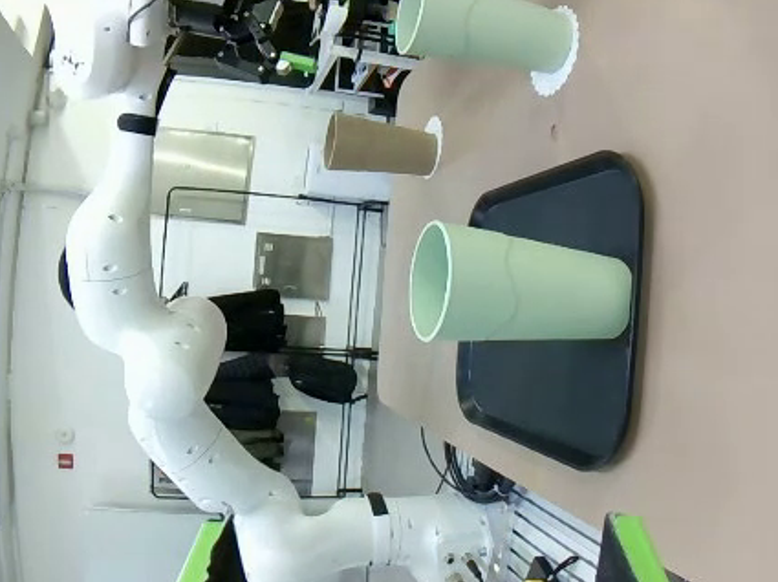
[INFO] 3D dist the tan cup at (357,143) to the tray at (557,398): 49.5 centimetres
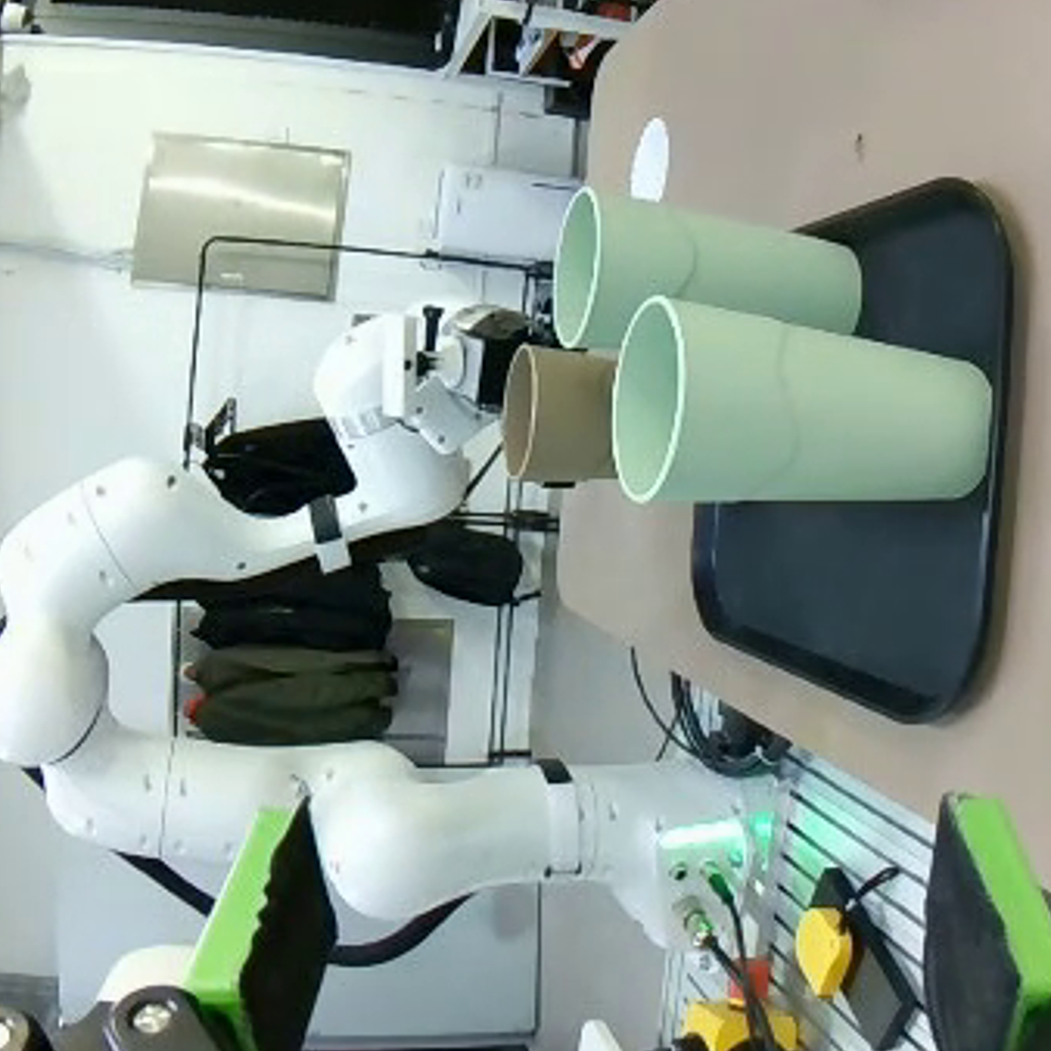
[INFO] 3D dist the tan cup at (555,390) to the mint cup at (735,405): 23.6 centimetres
